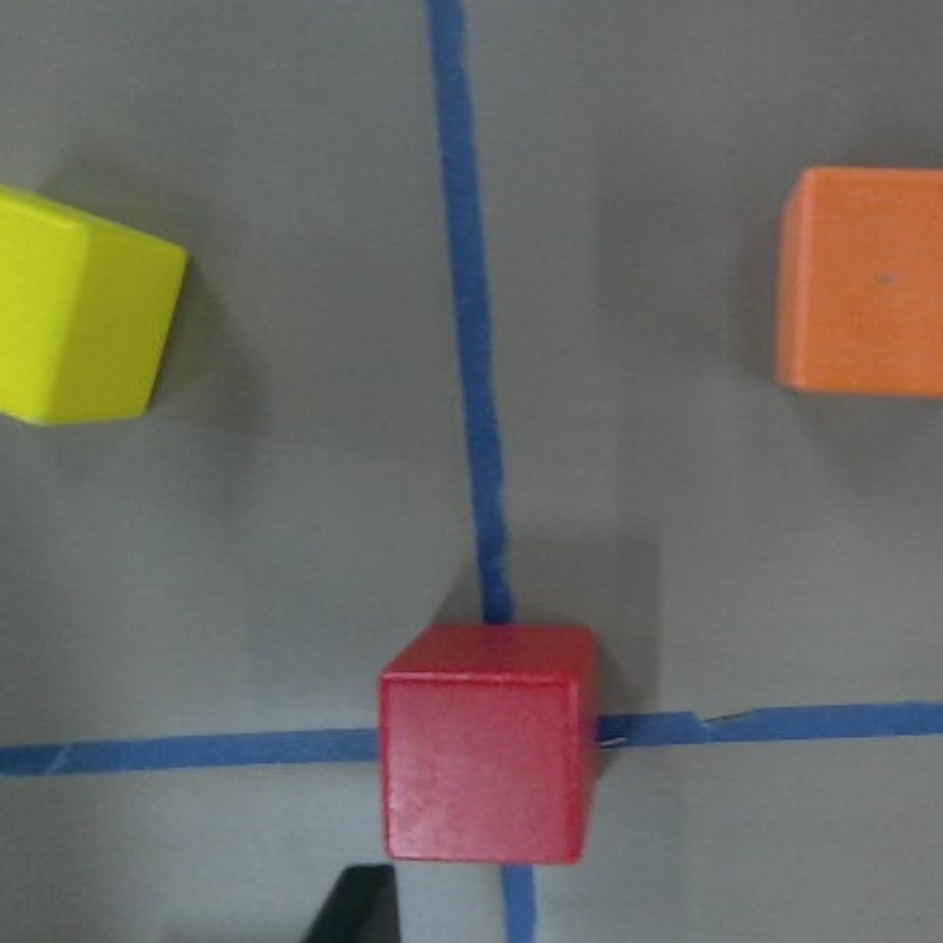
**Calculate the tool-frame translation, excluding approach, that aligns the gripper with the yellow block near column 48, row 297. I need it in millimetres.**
It's 146 millimetres to the left and 101 millimetres up.

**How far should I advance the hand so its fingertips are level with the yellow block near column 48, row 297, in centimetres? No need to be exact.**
8 centimetres from the fingertips.

